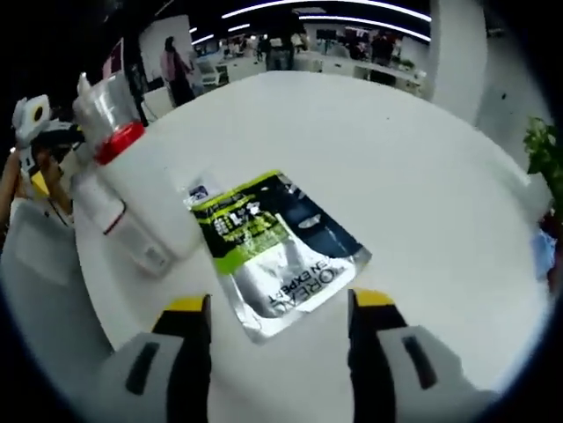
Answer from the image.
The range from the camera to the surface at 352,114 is 35.3 cm.
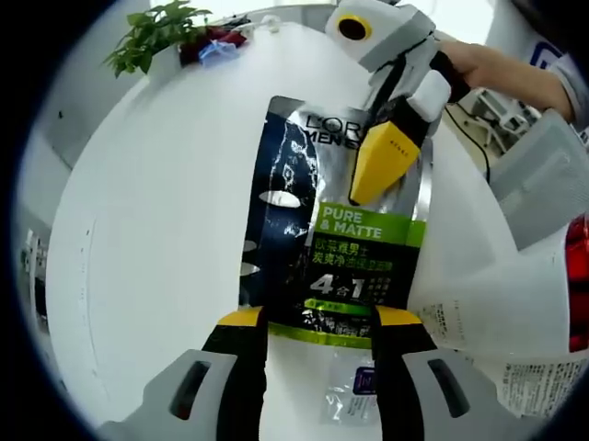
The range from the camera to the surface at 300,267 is 11.9 cm.
